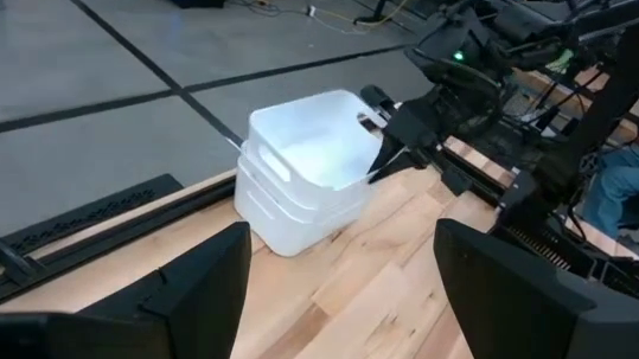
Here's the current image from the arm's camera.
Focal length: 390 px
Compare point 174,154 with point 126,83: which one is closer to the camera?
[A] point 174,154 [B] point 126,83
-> [A]
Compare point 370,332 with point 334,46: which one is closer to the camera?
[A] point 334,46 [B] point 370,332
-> [B]
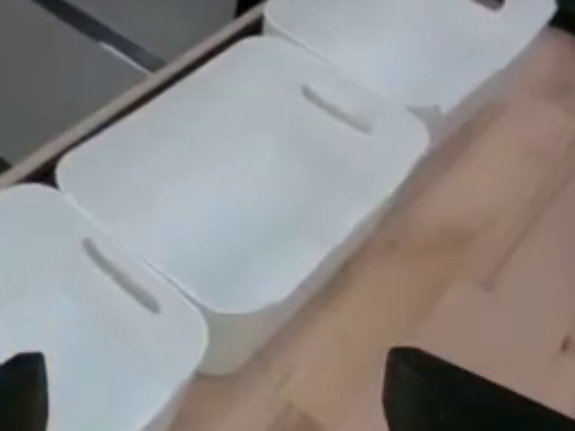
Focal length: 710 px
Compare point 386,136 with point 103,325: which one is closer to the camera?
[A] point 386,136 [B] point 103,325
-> [B]
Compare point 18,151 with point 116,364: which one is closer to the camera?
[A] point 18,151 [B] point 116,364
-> [B]
